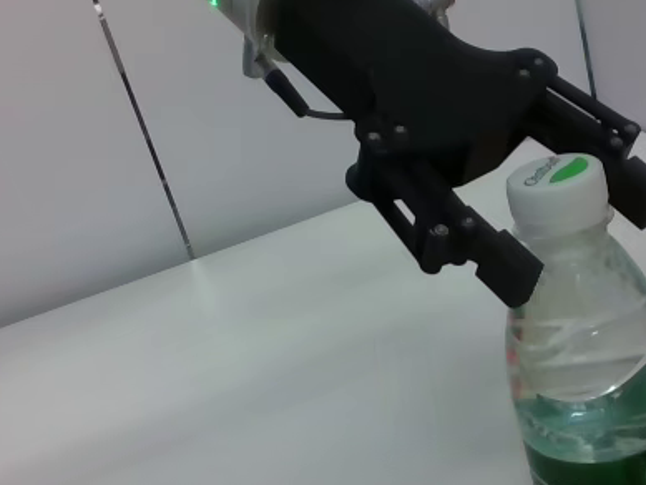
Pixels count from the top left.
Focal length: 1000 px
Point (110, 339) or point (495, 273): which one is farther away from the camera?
point (110, 339)

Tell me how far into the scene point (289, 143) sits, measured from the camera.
889 mm

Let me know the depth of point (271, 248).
862 mm

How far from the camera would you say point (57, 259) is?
866 mm

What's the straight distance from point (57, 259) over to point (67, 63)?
164 mm

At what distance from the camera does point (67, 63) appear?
819 mm

